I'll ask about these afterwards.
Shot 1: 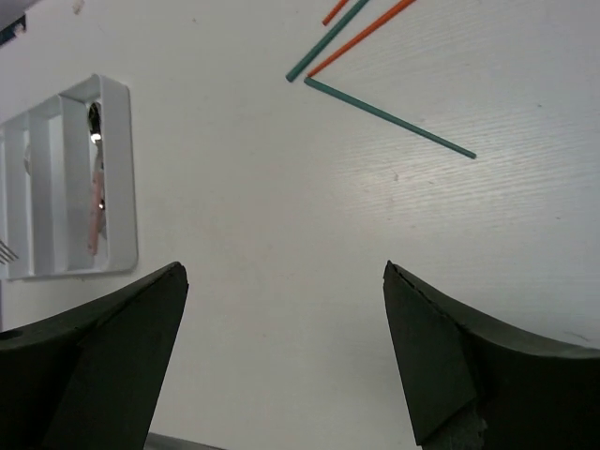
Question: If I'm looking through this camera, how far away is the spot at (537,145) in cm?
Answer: 29 centimeters

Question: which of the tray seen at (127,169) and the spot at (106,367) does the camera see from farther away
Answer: The tray seen at (127,169)

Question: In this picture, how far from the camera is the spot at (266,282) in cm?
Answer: 41 centimeters

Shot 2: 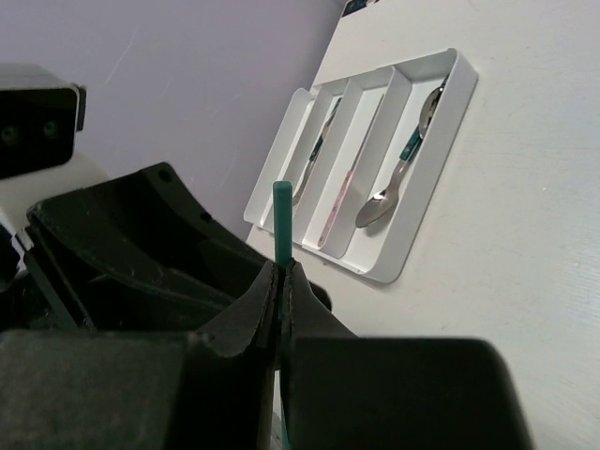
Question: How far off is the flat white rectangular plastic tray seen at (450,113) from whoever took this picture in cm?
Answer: 39 centimeters

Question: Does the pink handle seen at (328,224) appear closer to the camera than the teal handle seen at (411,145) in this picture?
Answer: No

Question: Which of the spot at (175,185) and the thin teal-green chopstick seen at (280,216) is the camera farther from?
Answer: The spot at (175,185)

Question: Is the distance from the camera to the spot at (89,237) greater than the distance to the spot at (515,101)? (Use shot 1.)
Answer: Yes

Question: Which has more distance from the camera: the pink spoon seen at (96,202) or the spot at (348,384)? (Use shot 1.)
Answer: The pink spoon seen at (96,202)

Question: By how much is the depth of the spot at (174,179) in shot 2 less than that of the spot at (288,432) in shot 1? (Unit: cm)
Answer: 19 centimeters

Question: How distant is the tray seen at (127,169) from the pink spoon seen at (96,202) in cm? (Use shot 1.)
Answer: 6 centimeters

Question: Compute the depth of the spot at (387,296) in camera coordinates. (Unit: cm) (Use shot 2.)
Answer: 41 centimeters

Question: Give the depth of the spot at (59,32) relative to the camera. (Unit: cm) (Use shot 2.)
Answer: 54 centimeters

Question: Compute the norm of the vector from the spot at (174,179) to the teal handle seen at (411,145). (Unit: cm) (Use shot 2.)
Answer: 32 centimeters

